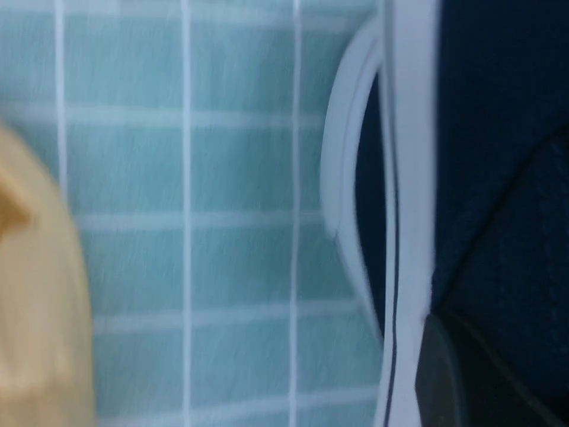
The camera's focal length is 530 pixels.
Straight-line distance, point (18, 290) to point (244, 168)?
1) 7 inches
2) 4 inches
2)
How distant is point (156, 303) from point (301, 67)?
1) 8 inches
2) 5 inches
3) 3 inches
2)
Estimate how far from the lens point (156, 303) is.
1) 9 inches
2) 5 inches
1)
